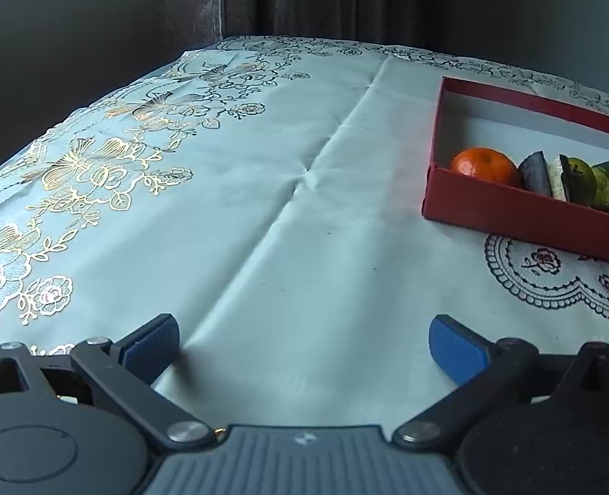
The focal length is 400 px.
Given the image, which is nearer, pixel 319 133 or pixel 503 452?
pixel 503 452

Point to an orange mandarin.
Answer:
(483, 166)

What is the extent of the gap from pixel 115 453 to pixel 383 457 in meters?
0.04

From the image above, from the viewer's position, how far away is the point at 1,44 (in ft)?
1.60

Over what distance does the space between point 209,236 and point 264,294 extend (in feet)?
0.17

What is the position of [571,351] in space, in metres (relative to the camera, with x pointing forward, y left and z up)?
(0.148, -0.123, -0.050)

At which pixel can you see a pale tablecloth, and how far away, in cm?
(262, 203), 23.4 cm

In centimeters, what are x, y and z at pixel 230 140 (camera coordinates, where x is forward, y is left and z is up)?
(29.5, 5.7, 8.2)

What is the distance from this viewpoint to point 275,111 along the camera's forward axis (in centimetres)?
33.8

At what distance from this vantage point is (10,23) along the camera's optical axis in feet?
1.58

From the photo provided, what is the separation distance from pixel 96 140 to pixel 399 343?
29.6 cm

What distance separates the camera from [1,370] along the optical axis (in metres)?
0.07

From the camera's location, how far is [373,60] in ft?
1.54

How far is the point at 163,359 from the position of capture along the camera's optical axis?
0.424ft

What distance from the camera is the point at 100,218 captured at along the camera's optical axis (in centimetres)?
22.2

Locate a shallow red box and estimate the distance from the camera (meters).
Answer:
(528, 209), 0.191 meters

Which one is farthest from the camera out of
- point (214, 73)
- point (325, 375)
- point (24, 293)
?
point (214, 73)

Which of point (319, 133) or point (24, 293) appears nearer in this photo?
point (24, 293)

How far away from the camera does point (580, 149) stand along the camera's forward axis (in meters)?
0.30
